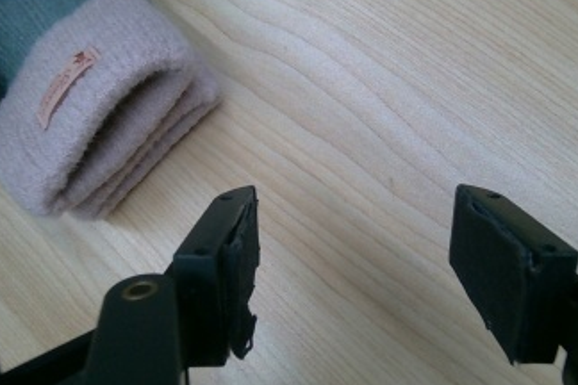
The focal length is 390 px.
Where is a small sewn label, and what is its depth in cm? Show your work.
Position in the image: (84, 57)
Opposite edges: (39, 119), (91, 49)
Span in pixels = sqrt((91 - 39)^2 + (119 - 49)^2) = 87 px
Physical span ≈ 2.9 cm
Distance from the camera = focal length * physical span / span in pixels = 390 * 2.9 / 87 = 13.0 cm
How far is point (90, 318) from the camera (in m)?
0.15
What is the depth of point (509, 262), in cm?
7.3
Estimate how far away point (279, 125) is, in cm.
16.4
